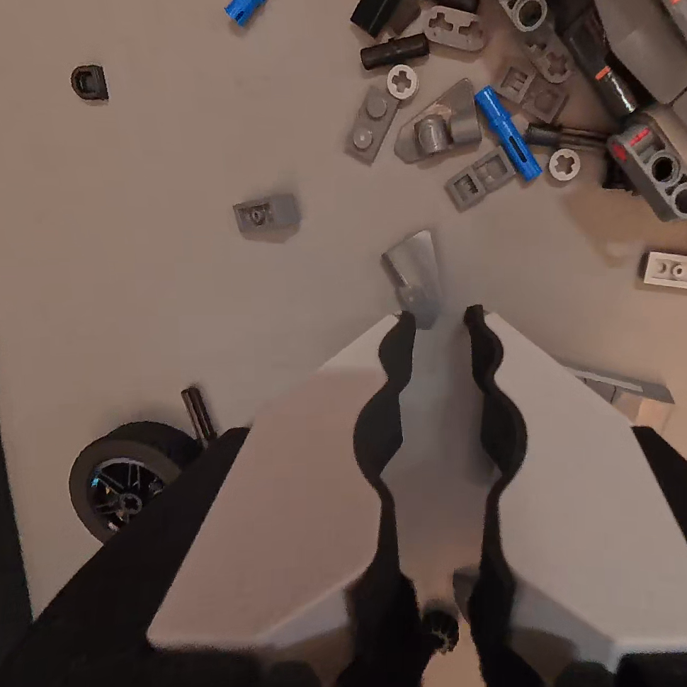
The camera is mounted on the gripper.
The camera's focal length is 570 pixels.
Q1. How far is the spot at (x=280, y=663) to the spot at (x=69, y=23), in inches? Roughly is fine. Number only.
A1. 7

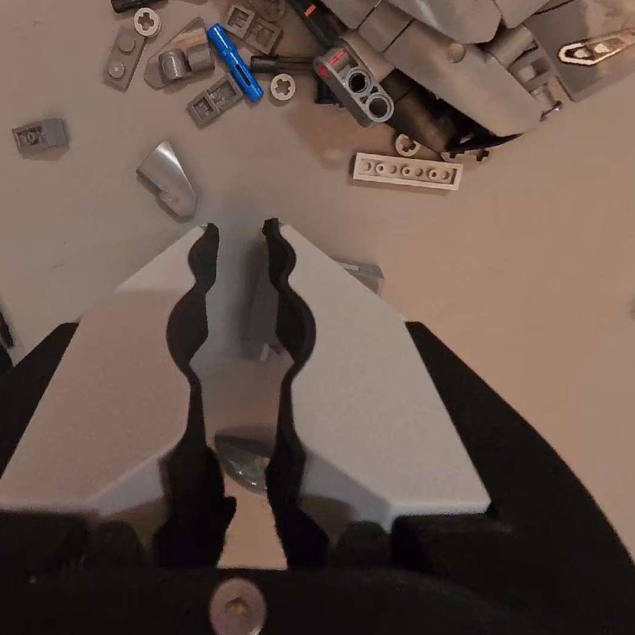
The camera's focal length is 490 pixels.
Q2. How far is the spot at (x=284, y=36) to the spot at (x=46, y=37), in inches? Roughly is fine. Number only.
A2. 3

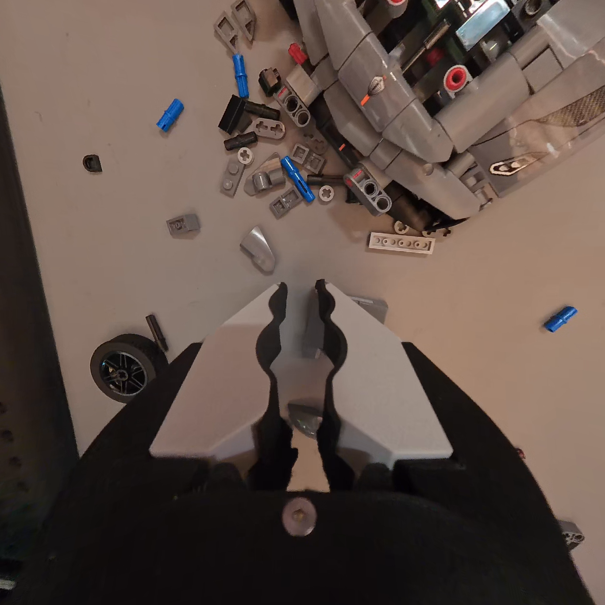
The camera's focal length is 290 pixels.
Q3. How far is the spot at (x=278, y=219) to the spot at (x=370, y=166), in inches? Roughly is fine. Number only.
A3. 2

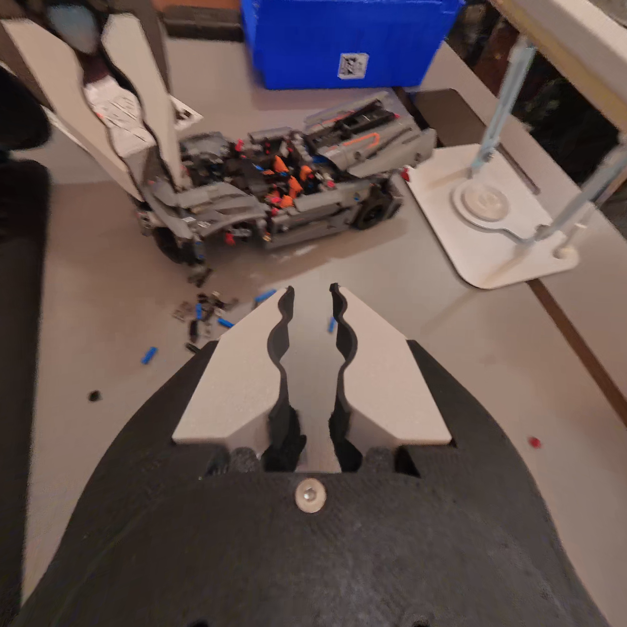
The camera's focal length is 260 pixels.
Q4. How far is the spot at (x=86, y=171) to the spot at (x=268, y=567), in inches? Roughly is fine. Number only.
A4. 17

